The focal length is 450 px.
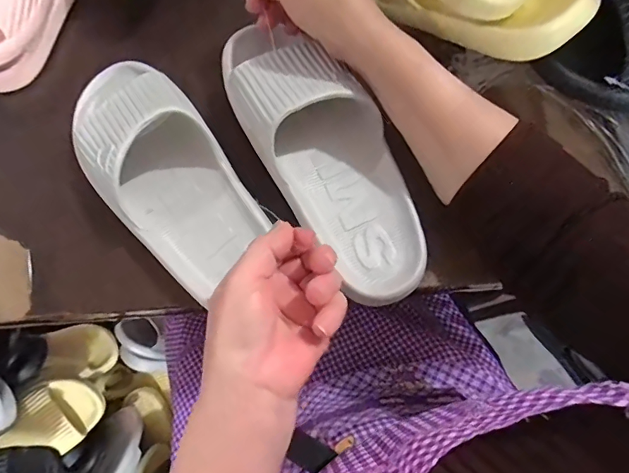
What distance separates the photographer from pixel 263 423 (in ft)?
0.82

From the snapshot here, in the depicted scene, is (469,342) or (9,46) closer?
(9,46)

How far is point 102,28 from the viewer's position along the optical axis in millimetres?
456

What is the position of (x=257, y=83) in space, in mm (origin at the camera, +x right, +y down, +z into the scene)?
(-45, -121, 355)

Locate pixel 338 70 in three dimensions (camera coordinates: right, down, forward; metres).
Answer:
(0.020, -0.134, 0.361)

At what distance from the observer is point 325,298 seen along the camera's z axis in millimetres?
269

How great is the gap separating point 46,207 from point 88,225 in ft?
0.15

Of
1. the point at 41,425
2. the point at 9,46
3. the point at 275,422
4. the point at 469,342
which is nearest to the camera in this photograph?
the point at 275,422

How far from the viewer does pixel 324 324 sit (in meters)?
0.26

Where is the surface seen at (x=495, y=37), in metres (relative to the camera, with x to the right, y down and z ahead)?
(0.129, -0.141, 0.319)

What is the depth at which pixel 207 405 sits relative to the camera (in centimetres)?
24.1

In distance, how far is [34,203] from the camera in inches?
16.37

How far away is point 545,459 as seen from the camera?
0.21m

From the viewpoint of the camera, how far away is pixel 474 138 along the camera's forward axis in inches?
12.89

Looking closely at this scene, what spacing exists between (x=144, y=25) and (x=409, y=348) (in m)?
0.46

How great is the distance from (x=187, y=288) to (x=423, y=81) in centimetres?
23.6

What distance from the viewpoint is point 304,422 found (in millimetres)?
444

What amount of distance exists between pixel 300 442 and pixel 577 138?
0.35 meters

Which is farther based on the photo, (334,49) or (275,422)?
(334,49)

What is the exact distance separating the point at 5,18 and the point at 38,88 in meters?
0.07

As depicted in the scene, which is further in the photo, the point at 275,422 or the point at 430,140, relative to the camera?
the point at 430,140

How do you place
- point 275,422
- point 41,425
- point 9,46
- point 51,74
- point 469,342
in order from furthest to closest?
point 41,425, point 469,342, point 51,74, point 9,46, point 275,422

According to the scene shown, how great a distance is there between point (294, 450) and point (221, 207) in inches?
8.19
